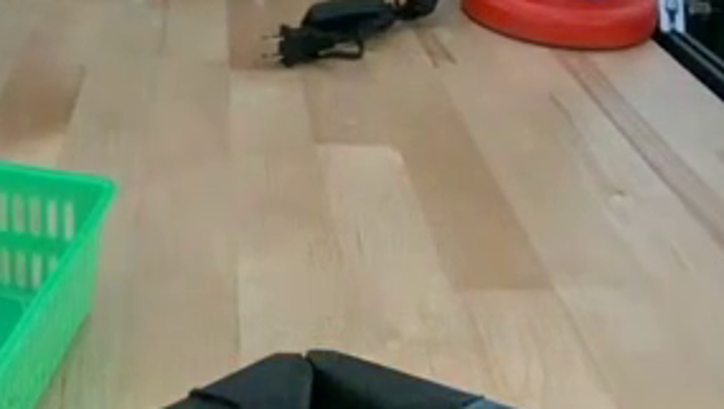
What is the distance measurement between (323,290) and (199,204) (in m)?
0.086

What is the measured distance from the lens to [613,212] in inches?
17.55

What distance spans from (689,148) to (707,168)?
2.2 cm

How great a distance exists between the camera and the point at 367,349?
327 mm

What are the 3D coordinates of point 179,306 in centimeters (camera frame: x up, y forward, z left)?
(-4.2, 33.5, 7.7)

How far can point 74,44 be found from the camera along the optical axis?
560 mm

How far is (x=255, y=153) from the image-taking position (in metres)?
0.454

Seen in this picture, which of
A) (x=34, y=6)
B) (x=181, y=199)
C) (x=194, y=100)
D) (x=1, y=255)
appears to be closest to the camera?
(x=1, y=255)

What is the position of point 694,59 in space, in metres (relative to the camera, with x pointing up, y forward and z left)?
(0.098, 0.610, -0.223)

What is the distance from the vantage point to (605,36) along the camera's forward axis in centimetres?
60.6

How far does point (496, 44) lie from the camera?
0.628 metres

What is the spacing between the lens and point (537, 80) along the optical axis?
578mm

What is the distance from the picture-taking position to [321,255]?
38.1 centimetres

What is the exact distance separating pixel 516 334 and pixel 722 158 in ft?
0.720

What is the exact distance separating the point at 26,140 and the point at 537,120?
0.990ft

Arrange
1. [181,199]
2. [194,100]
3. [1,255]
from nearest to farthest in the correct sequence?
[1,255]
[181,199]
[194,100]

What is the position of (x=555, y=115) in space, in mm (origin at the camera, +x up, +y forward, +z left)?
(54, 532, -115)

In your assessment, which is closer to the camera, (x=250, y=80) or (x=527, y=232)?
(x=527, y=232)

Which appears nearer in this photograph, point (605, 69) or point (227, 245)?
point (227, 245)

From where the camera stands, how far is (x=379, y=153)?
18.62 inches

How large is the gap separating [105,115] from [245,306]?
0.189 m

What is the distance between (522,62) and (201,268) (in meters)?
0.327

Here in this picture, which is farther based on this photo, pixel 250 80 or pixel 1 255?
pixel 250 80
